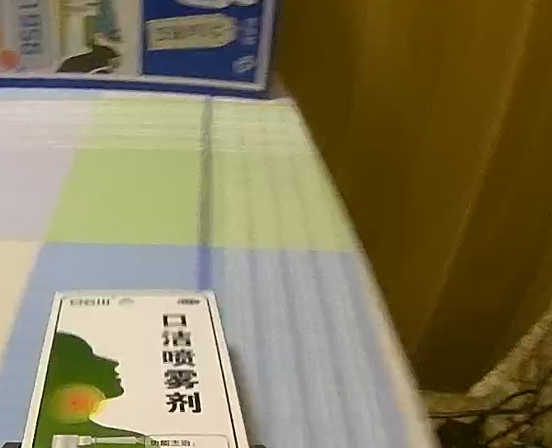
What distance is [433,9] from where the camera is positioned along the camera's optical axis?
540 millimetres

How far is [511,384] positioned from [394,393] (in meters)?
0.526

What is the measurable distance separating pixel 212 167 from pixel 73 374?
0.222 meters

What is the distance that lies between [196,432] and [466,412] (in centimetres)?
55.1

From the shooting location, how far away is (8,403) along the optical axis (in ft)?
0.632

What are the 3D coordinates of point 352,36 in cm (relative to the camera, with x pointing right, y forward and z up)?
(7.4, 54.0, 16.9)

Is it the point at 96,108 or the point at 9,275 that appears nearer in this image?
the point at 9,275

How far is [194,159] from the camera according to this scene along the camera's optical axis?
35.6 centimetres

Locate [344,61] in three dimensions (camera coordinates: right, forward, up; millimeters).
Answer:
(67, 553, 149)

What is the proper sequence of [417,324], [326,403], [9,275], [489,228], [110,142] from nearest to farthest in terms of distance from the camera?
1. [326,403]
2. [9,275]
3. [110,142]
4. [489,228]
5. [417,324]

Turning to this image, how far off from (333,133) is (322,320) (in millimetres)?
360

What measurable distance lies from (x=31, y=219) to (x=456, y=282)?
1.885 ft

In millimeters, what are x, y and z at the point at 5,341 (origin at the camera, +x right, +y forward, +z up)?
(-103, 216, -44)

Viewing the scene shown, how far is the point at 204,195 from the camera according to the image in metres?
0.323

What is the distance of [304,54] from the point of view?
541mm

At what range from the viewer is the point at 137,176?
331 millimetres

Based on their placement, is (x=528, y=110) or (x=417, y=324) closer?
(x=528, y=110)

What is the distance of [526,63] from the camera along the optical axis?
590mm

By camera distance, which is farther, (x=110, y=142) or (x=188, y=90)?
(x=188, y=90)

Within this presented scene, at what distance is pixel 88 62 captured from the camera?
414 mm

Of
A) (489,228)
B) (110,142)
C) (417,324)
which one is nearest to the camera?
(110,142)

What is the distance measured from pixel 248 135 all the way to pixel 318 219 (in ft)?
0.313

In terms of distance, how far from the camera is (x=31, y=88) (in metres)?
0.415
